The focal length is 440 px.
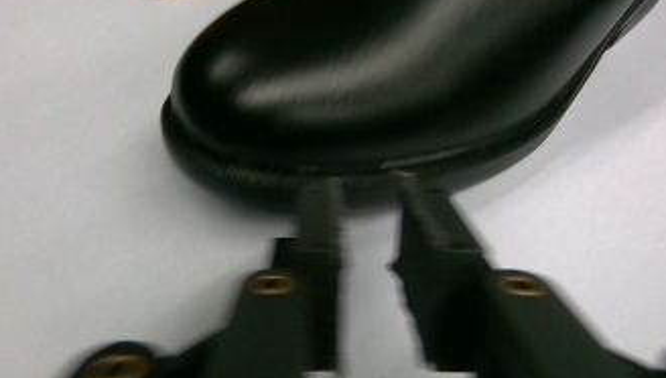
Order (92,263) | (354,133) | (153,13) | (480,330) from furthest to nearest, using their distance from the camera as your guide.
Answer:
(153,13), (92,263), (354,133), (480,330)

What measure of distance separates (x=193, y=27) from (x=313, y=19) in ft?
0.34

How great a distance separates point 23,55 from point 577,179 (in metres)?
0.25

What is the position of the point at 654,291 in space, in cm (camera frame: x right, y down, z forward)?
(11.2, 3.6, 15.3)

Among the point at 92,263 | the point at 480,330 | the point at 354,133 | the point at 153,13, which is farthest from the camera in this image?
the point at 153,13

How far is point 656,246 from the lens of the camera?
0.16 metres

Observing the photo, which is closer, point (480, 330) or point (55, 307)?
point (480, 330)

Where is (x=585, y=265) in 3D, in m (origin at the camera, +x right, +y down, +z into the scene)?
(0.090, 0.027, 0.157)

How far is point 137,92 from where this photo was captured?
19.2cm

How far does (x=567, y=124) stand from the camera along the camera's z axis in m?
0.19

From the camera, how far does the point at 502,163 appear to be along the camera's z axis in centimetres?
15.0

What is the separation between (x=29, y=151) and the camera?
0.17 meters

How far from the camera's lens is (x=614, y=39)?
0.19 m

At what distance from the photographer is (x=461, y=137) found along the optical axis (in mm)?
135

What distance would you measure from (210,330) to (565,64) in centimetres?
15.1

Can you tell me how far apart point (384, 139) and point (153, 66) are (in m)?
0.13

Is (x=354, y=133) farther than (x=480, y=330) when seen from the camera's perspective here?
Yes

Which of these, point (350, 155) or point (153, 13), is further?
point (153, 13)

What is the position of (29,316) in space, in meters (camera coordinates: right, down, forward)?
(-0.096, 0.040, 0.138)

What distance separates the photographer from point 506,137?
0.15m

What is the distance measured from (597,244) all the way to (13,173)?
0.726ft

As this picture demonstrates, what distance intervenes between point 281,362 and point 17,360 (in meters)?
0.12

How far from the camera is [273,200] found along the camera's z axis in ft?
0.41
